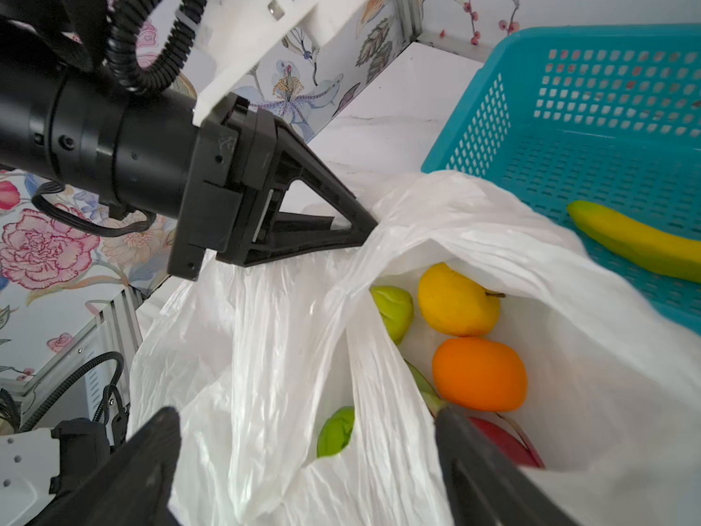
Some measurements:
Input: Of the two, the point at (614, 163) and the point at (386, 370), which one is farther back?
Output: the point at (614, 163)
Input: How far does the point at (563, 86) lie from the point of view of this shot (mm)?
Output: 395 millimeters
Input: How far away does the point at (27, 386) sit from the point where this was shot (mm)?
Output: 542 millimeters
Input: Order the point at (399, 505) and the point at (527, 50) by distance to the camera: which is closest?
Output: the point at (399, 505)
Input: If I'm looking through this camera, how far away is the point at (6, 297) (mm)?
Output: 445 millimeters
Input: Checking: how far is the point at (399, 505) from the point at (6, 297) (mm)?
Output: 659 millimeters
